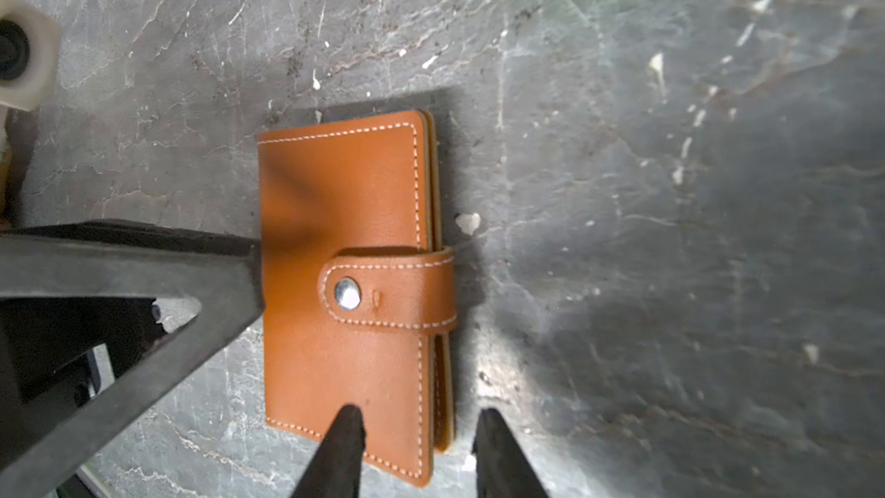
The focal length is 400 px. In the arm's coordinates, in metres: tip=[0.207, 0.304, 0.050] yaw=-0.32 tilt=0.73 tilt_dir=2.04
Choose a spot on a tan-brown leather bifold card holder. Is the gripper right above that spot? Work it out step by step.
Tan-brown leather bifold card holder: at (349, 208)
Where the gripper would land: (481, 369)
Error right in the picture ≈ -0.037 m
Error up in the picture ≈ 0.048 m
Picture right, in the arm's axes = (cos(yaw), sin(yaw)) = (cos(-0.32), sin(-0.32)) = (0.949, -0.315)
Picture up, in the arm's axes = (-sin(yaw), cos(yaw)) = (0.315, 0.949)
Move = error right × picture right + error up × picture up = -0.037 × (0.949, -0.315) + 0.048 × (0.315, 0.949) = (-0.020, 0.057) m
Goal = tip + move = (0.207, 0.304) + (-0.020, 0.057) = (0.187, 0.361) m
Distance to move = √((-0.020)² + 0.057²) = 0.060 m
Lined up (within 0.02 m)? 0.060 ≥ 0.02, so no
